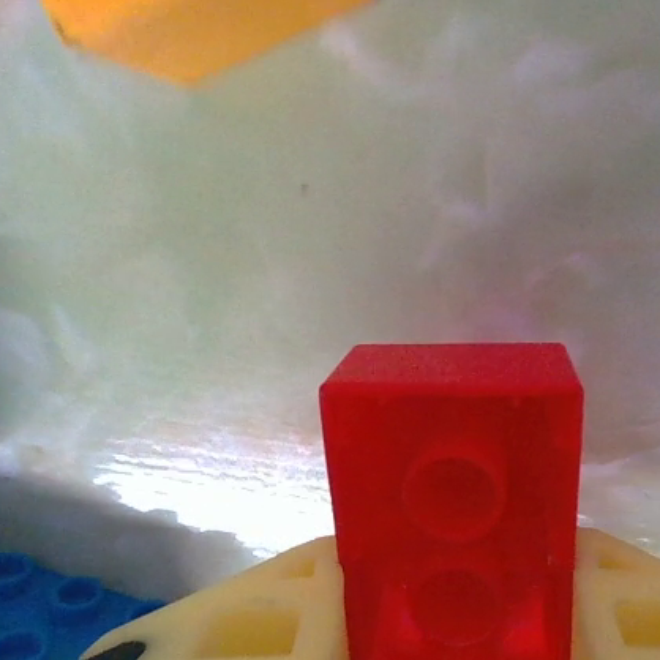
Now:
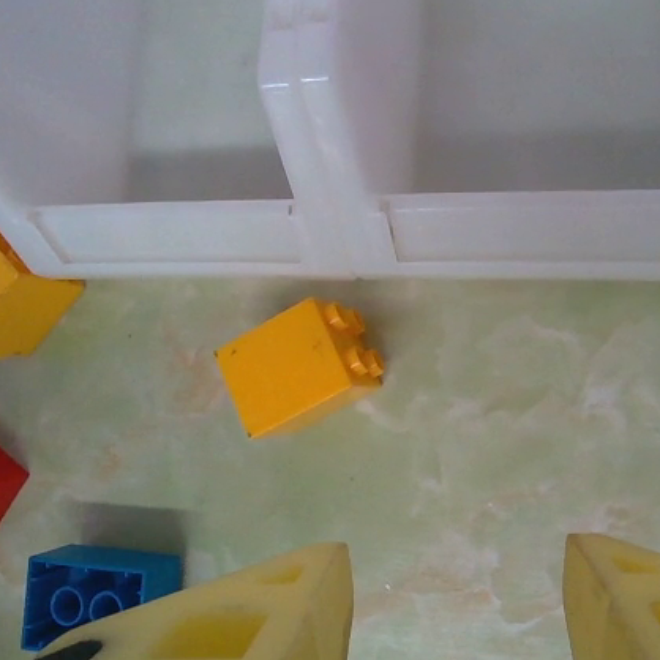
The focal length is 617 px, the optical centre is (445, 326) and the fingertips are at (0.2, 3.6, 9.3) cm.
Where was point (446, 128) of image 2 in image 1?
out of view
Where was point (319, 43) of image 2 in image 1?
out of view
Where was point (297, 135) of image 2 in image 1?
out of view
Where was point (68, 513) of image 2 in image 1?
out of view
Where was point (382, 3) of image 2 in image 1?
out of view
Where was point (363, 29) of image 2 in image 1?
out of view
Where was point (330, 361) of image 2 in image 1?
out of view
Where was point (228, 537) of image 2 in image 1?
[61, 289]
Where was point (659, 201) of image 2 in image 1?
out of view
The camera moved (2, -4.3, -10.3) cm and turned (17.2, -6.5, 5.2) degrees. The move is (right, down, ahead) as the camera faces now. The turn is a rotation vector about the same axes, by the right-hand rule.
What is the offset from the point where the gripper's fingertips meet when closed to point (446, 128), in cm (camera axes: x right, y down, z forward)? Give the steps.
Match in image 1: out of view, so can't triangulate
Estimated depth: about 22.0 cm
Right of the camera = (x - centre x) * depth / focal length = (446 - 445) * 22.0 / 617 = 0.0 cm
Down from the camera = (y - centre y) * depth / focal length = (128 - 326) * 22.0 / 617 = -7.1 cm
Offset = (right, down, depth) - fingertips = (0.0, -7.1, 22.0) - (0.2, 3.6, 9.3) = (-0.2, -10.7, 12.7) cm
Between the fingers? no
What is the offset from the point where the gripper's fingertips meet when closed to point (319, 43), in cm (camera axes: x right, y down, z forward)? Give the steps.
Match in image 1: out of view, so can't triangulate
Estimated depth: about 14.9 cm
Right of the camera = (x - centre x) * depth / focal length = (319 - 445) * 14.9 / 617 = -3.0 cm
Down from the camera = (y - centre y) * depth / focal length = (43 - 326) * 14.9 / 617 = -6.8 cm
Offset = (right, down, depth) - fingertips = (-3.0, -6.8, 14.9) - (0.2, 3.6, 9.3) = (-3.2, -10.4, 5.6) cm
Between the fingers? no
